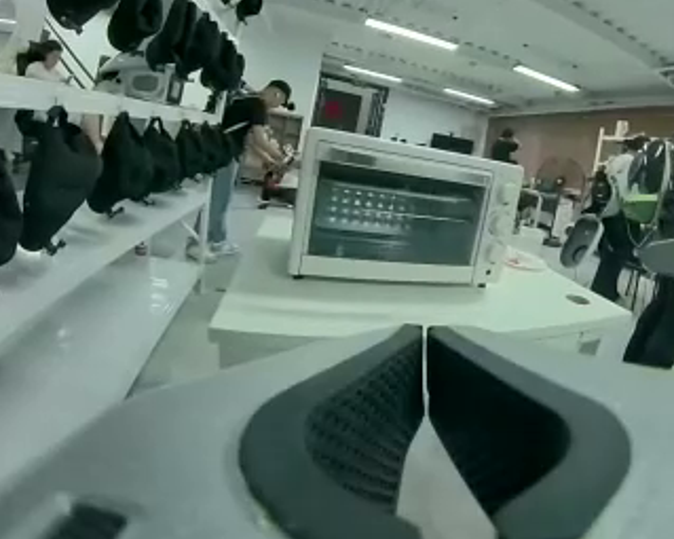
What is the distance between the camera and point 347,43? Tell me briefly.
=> 3.82 meters, roughly.
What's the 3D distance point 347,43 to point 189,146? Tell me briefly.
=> ~3.87 meters
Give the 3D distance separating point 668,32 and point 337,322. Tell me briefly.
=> Looks like 4.20 meters.
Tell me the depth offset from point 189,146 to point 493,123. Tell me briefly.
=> The gap is 3.34 meters.
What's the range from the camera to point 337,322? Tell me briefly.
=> Close to 0.48 meters.
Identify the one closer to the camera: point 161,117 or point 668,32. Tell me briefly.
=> point 161,117
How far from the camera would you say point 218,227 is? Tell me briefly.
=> It's about 2.42 meters away.
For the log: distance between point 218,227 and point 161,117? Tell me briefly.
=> Best guess: 1.50 meters.
